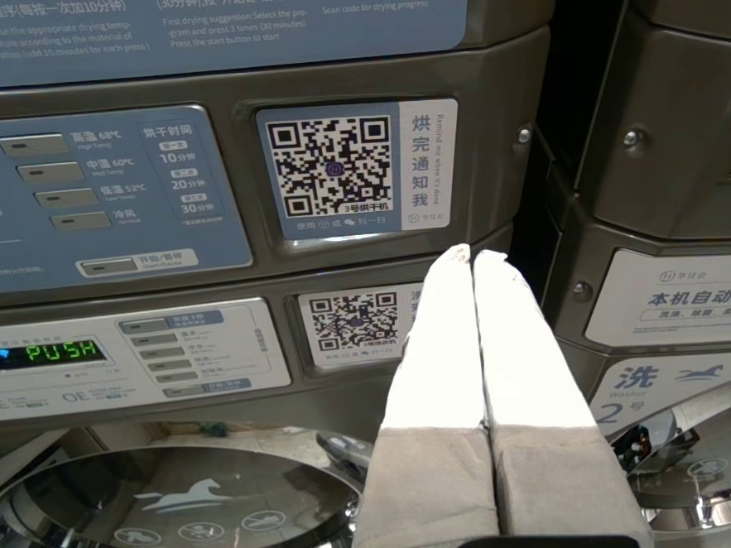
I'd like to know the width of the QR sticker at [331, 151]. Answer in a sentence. A grasp on the QR sticker at [331, 151] requires a jaw opening of about 6.2 cm.
